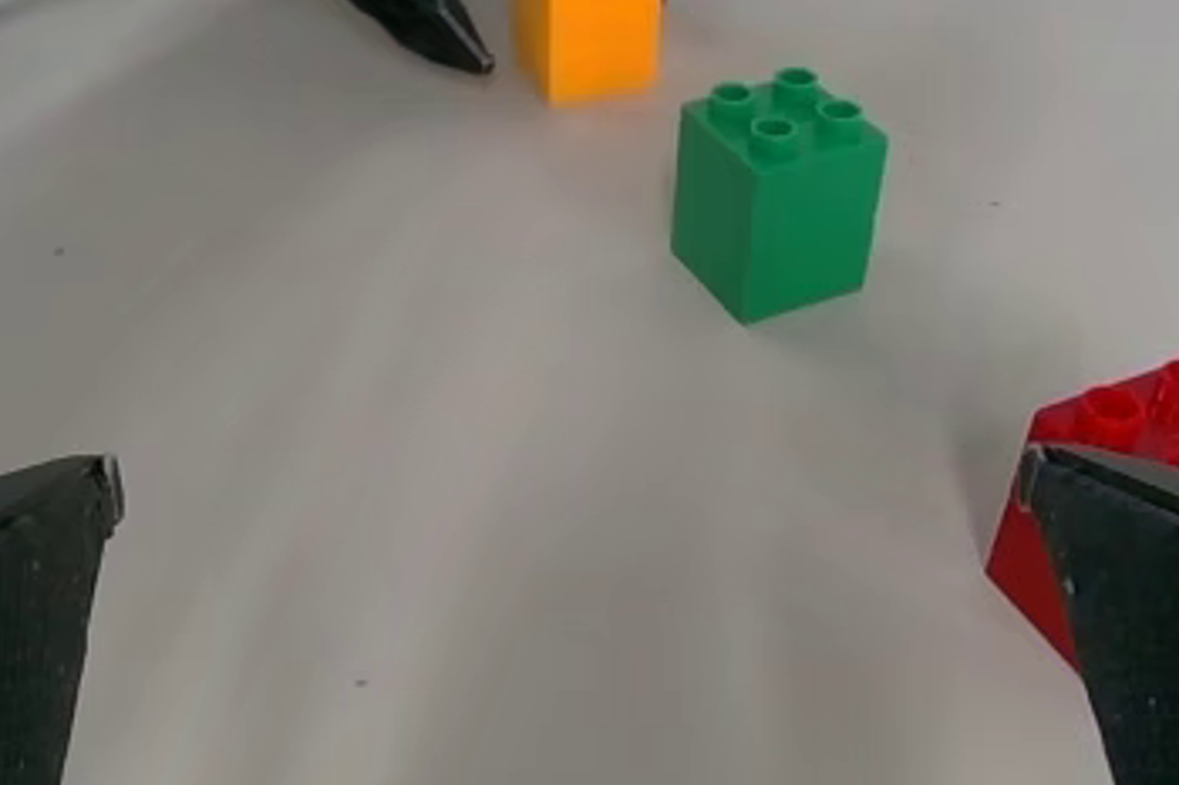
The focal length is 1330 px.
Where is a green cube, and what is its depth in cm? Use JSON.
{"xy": [779, 163], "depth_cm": 26.6}
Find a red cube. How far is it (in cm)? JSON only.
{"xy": [1177, 416], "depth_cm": 20.4}
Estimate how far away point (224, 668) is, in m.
0.219
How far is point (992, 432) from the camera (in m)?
0.257
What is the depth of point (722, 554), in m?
0.236
